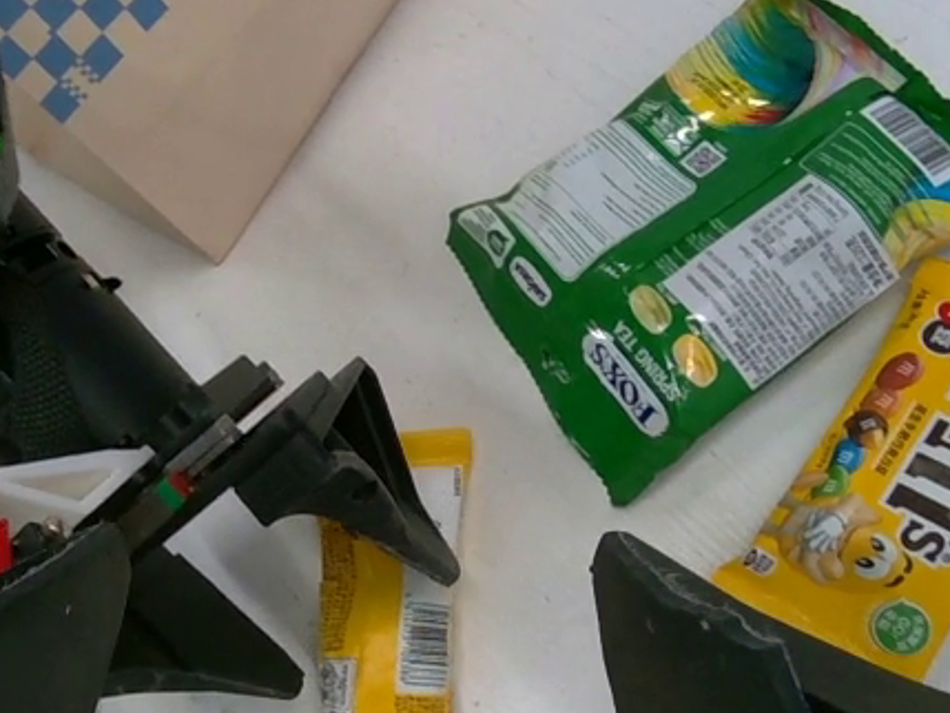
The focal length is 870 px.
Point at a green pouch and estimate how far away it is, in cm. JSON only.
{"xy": [663, 266], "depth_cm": 30.0}
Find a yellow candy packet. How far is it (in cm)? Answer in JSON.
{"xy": [869, 554], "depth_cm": 26.6}
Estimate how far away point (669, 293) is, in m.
0.295
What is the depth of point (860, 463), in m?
0.272
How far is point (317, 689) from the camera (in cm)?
33.1
